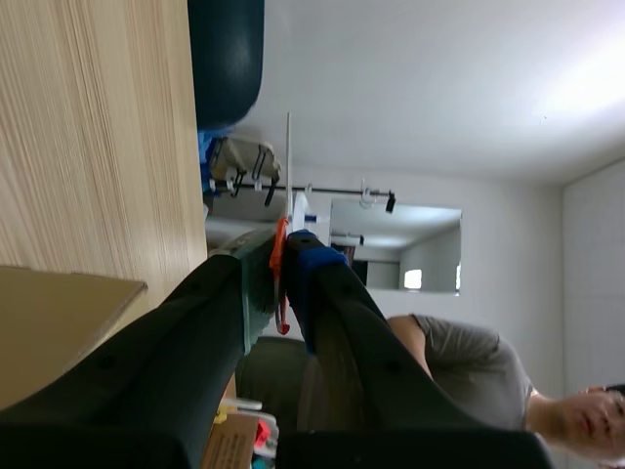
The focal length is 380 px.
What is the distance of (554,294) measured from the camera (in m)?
2.524

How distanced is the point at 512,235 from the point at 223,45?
100.55 inches

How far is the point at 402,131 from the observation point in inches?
79.16

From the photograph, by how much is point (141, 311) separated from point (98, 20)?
0.241 m

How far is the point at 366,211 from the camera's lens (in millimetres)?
2697

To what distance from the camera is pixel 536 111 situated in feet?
5.622

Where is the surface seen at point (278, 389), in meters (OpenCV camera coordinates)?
(-0.111, 0.445, 1.076)

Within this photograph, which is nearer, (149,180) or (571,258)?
(149,180)

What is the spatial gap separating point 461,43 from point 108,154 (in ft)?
4.466

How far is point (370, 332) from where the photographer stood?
75mm

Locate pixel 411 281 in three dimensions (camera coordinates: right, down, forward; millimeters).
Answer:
(683, 363, 2788)

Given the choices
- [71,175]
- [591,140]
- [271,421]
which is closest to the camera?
[71,175]

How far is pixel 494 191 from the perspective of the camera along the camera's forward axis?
2.608 meters

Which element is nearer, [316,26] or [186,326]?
[186,326]

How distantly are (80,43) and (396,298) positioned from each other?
250.1 cm

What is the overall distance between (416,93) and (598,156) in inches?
48.63

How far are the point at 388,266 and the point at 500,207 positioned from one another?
873 millimetres

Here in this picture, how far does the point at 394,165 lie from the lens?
2.492 meters

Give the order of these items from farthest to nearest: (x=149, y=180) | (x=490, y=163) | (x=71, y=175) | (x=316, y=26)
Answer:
(x=490, y=163)
(x=316, y=26)
(x=149, y=180)
(x=71, y=175)

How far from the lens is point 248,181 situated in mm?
2425

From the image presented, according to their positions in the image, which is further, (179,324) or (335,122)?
(335,122)

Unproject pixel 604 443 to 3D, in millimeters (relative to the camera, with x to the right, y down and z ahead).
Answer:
(570, 419, 748)

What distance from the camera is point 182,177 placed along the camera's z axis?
1.536ft
